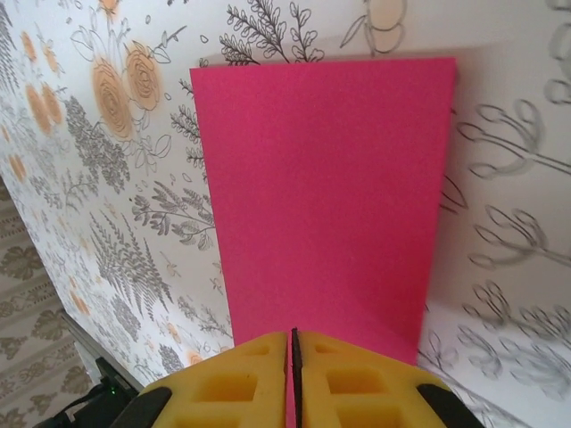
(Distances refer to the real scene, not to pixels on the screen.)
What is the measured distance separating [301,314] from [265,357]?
2.39 inches

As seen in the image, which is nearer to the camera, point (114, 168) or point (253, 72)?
point (253, 72)

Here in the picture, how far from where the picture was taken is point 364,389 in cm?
7.1

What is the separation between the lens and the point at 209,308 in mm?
203

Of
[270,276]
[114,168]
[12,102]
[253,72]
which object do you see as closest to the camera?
[253,72]

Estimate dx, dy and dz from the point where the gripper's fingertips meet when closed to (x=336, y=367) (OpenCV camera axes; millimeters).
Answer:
(9, -5, -24)

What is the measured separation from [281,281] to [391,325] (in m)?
0.045

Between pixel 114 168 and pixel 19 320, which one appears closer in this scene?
pixel 114 168

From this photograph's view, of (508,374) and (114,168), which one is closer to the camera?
(508,374)

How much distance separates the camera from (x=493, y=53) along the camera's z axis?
0.068 m

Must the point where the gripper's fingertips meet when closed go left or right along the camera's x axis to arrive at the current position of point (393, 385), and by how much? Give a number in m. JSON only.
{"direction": "right", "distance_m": 0.018}

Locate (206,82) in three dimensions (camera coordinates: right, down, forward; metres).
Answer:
(-0.028, -0.045, 0.120)

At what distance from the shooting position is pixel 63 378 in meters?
0.719

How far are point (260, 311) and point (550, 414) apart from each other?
0.337ft

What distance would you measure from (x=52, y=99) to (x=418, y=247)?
277 millimetres

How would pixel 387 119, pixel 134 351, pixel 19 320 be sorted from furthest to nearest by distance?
pixel 19 320 → pixel 134 351 → pixel 387 119

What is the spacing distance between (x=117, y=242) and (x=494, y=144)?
27.1 cm

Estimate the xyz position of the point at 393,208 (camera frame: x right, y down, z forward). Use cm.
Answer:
(2.7, -0.1, 9.0)

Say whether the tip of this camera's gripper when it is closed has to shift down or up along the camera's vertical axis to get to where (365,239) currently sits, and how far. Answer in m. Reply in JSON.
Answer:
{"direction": "up", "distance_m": 0.028}

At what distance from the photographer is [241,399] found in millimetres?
70

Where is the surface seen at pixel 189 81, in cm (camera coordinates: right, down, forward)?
(-3.9, -5.2, 13.6)

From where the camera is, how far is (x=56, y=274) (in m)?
0.537

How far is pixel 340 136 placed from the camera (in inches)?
3.61

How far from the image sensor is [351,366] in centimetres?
7.0

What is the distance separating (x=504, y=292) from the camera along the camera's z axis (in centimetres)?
8.4

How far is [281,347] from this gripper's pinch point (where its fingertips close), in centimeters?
1.5

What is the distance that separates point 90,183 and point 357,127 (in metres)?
0.243
